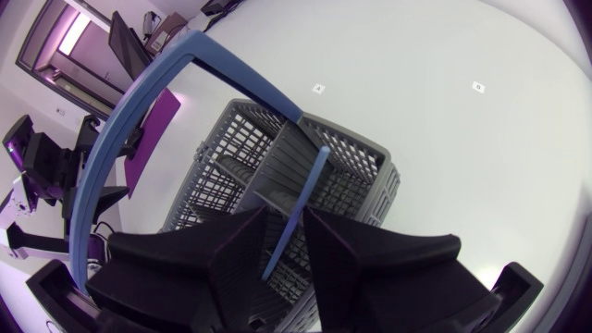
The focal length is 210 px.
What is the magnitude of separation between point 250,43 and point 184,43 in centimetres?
45.7

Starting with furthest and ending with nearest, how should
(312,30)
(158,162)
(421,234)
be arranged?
(158,162) > (312,30) > (421,234)

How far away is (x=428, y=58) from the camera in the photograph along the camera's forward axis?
223 millimetres

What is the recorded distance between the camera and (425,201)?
176 millimetres

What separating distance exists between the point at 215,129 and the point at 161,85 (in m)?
0.126

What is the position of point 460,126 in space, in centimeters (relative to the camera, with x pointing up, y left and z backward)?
(3.4, -19.6, -17.8)

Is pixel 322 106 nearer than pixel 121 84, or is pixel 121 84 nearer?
pixel 322 106

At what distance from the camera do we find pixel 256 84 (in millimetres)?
103

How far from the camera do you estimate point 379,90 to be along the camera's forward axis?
0.810ft

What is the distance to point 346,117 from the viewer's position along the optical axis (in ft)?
0.847

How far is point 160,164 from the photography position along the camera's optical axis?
1.528 feet

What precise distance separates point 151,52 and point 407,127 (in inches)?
85.86

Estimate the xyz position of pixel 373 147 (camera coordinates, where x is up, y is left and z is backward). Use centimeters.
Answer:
(0.4, -4.6, -10.7)

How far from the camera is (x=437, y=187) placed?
6.87 inches

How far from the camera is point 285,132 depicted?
147 millimetres

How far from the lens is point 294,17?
0.415 m

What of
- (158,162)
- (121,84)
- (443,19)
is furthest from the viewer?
(121,84)

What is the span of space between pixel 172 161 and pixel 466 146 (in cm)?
53.4

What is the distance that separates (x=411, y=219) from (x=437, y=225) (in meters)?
0.030

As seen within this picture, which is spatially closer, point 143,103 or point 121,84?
point 143,103

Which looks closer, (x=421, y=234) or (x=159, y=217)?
(x=421, y=234)

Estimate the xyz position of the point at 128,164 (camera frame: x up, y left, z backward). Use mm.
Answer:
(-31, 594, -620)

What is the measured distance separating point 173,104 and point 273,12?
0.392 metres
